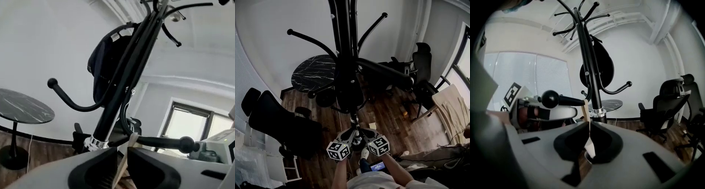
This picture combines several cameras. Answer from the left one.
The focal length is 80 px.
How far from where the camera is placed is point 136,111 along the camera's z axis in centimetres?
194.6

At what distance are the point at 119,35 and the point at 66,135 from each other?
1.683 metres

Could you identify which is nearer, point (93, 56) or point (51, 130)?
point (93, 56)

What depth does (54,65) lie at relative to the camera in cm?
113.3

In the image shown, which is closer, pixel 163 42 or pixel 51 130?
pixel 51 130

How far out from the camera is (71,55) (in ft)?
4.204

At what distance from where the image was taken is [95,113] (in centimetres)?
169.7

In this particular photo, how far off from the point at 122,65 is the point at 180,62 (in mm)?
2301

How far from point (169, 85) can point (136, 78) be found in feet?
6.623

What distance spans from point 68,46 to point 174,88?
2243 mm

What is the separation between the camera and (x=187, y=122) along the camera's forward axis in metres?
1.467

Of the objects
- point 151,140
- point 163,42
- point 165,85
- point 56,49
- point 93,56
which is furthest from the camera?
point 163,42

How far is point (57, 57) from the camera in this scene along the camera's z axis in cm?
113.9

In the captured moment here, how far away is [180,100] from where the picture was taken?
5.234ft

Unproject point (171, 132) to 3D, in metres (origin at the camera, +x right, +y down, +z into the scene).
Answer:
(1.228, 0.826, 1.592)

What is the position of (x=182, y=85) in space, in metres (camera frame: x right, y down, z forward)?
(1.241, -0.201, 1.400)

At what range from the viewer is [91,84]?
5.212 ft

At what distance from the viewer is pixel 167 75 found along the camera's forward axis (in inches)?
58.83

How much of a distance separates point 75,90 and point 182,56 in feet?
8.418

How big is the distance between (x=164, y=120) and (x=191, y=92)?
2.822 ft

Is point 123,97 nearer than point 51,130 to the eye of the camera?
Yes

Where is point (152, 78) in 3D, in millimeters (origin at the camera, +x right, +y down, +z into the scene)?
(772, -358, 1812)

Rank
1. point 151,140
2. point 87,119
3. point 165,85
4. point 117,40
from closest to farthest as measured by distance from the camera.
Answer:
point 151,140 → point 117,40 → point 87,119 → point 165,85
